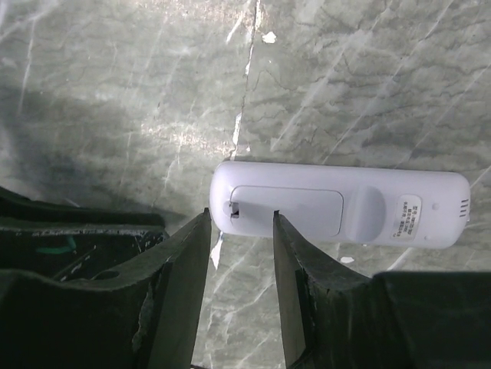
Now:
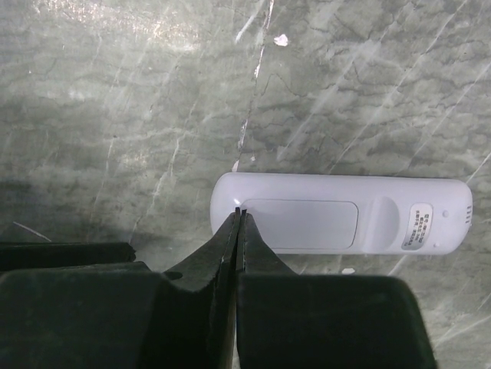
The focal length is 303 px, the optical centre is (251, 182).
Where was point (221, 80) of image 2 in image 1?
[216, 78]
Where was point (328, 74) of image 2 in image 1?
[317, 67]
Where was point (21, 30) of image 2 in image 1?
[58, 46]
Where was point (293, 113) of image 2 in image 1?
[284, 106]
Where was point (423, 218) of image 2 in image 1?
[411, 210]
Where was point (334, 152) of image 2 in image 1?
[327, 143]
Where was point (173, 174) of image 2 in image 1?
[179, 163]
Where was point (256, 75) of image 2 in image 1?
[247, 72]
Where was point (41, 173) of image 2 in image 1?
[80, 160]
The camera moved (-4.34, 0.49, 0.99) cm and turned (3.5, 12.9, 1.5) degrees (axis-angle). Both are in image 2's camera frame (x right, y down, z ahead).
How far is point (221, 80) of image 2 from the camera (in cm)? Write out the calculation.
Same point in image 1: (216, 78)
Lens distortion: small
Corrected for the turn = (216, 78) rotated by (-3.5, -12.9, -1.5) degrees = (143, 95)
Parallax in x = 143 - 221 = -78 px
Pixels from centre = 143 - 251 = -108 px
Depth = (focal length * move right - pixels from centre * move ahead) / parallax = (303 * (-4.34) - (-108) * 0.99) / (-78) = (-1315.02 - (-106.92)) / (-78) = -1208.1 / (-78) = 15.5 cm
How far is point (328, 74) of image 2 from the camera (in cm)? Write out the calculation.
Same point in image 1: (317, 67)
Lens distortion: small
Corrected for the turn = (317, 67) rotated by (-3.5, -12.9, -1.5) degrees = (244, 89)
Parallax in x = 244 - 328 = -84 px
Pixels from centre = 244 - 251 = -7 px
Depth = (focal length * move right - pixels from centre * move ahead) / parallax = (303 * (-4.34) - (-7) * 0.99) / (-84) = (-1315.02 - (-6.93)) / (-84) = -1308.09 / (-84) = 15.6 cm
